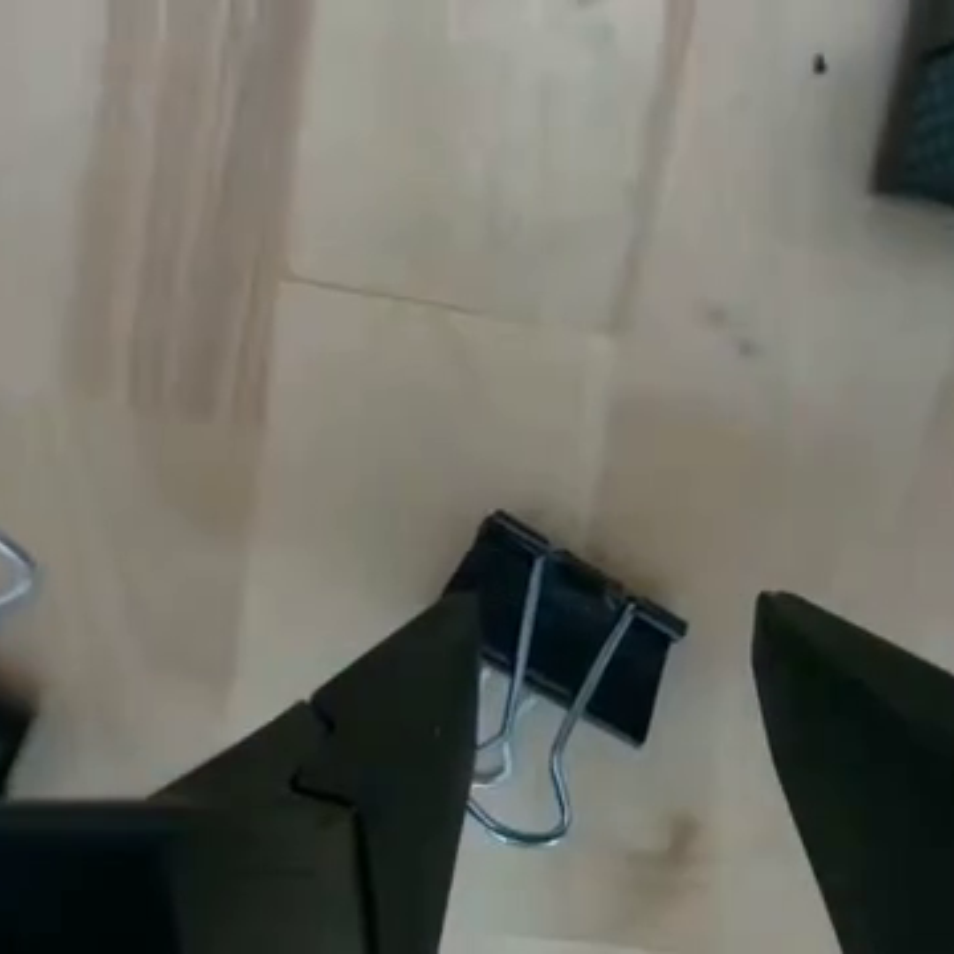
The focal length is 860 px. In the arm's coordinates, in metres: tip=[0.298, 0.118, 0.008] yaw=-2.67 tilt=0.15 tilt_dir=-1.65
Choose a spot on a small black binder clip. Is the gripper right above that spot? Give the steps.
Small black binder clip: at (568, 666)
Going straight down, the gripper lands at: (599, 584)
Error right in the image ≈ -0.004 m
Error up in the image ≈ -0.012 m
Image right, in the arm's axes = (cos(yaw), sin(yaw)) = (cos(-2.67), sin(-2.67)) = (-0.891, -0.454)
Image up, in the arm's axes = (-sin(yaw), cos(yaw)) = (0.454, -0.891)
Move = error right × image right + error up × image up = -0.004 × (-0.891, -0.454) + (-0.012) × (0.454, -0.891) = (-0.002, 0.013) m
New position = tip + move = (0.298, 0.118) + (-0.002, 0.013) = (0.296, 0.131) m
Length of the move = √((-0.002)² + 0.013²) = 0.013 m
Lined up (within 0.02 m)? 0.013 < 0.02, so yes
